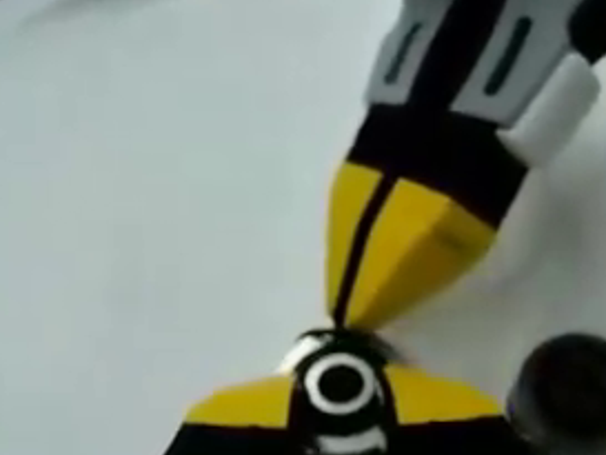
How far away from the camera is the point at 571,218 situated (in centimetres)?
18.8

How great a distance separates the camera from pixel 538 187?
0.205 metres

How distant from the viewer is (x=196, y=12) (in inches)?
18.33

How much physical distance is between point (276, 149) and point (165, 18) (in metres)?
0.315

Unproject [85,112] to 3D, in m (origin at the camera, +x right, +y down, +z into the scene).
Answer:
(-0.161, -0.080, 0.313)

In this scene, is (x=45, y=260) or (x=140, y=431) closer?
(x=140, y=431)

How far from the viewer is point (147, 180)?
242mm

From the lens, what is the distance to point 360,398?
0.417 ft

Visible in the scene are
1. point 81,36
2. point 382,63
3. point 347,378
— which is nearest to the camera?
point 347,378

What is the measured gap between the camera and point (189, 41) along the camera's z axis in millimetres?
395

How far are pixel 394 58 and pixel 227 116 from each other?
0.153 metres

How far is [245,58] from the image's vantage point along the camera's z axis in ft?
1.147

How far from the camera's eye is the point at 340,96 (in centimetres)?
28.8

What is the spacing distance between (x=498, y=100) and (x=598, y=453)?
0.336ft

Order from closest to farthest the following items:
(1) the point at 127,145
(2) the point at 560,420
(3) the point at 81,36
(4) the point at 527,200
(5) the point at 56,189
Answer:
(2) the point at 560,420
(4) the point at 527,200
(5) the point at 56,189
(1) the point at 127,145
(3) the point at 81,36

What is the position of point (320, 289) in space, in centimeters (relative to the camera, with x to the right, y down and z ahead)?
(0.7, 2.4, 17.9)

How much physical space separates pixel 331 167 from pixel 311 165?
1.0 centimetres

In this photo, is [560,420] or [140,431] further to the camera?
[140,431]

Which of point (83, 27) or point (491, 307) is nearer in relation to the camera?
point (491, 307)

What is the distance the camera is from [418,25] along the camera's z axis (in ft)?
0.488

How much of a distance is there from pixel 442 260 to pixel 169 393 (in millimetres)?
100

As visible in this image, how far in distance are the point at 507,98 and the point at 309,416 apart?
0.331ft

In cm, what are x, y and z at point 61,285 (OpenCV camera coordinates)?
(-10.8, 2.9, 19.1)
